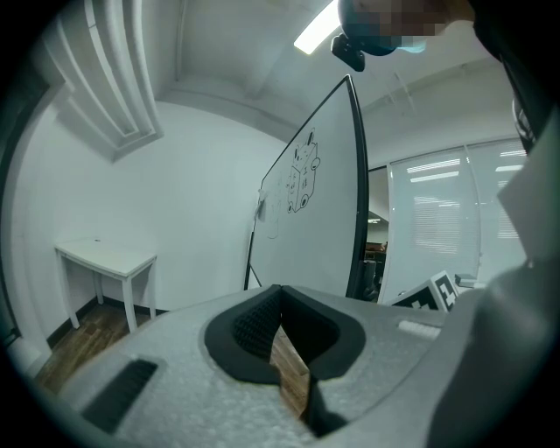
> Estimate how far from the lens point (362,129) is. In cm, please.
24.8 centimeters
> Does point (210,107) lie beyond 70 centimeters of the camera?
Yes
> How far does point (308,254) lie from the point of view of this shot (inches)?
15.2 inches
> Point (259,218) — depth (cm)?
125.2 centimeters
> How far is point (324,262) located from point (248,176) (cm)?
151.2 centimeters
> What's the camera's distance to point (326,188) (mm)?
352 millimeters
